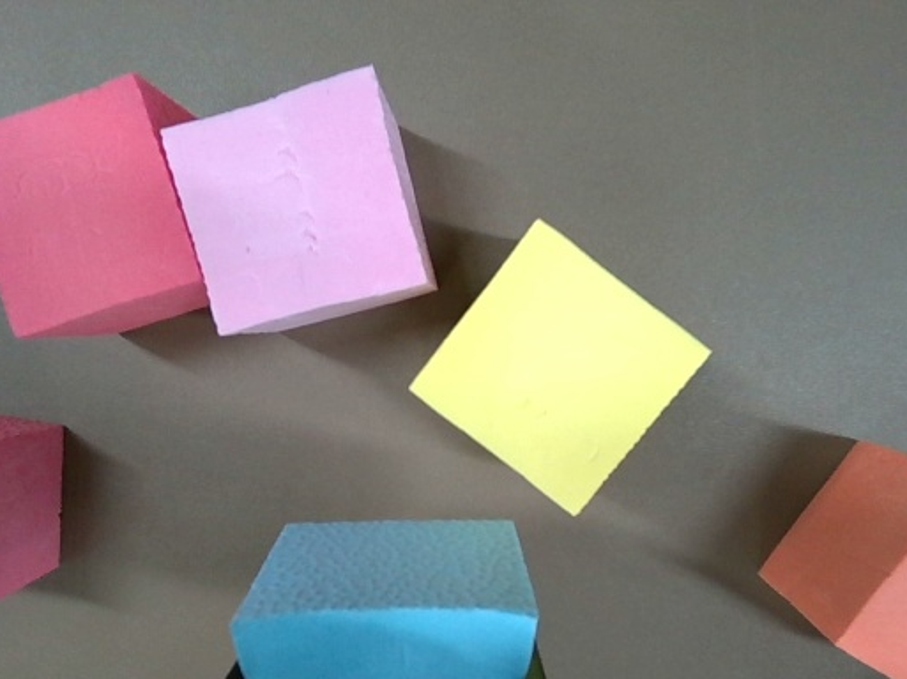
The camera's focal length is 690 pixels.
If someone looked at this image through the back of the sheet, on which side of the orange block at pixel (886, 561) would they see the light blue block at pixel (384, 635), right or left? right
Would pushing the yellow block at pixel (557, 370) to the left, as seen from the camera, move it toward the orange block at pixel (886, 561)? no
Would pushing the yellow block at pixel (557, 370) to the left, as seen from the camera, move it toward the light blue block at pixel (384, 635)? yes
